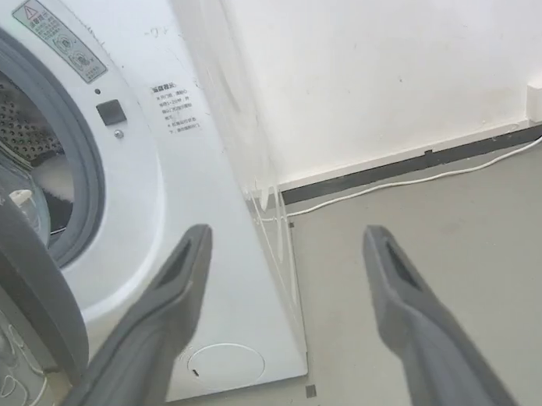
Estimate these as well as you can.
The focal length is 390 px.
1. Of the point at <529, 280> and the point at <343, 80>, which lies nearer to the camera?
The point at <529, 280>
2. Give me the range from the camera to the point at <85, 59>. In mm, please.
About 349 mm
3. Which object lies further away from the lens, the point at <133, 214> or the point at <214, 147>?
The point at <133, 214>
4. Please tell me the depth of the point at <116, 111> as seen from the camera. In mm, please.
About 374 mm
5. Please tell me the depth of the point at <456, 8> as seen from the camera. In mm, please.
About 826 mm
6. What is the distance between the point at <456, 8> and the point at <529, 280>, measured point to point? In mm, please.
About 591 mm
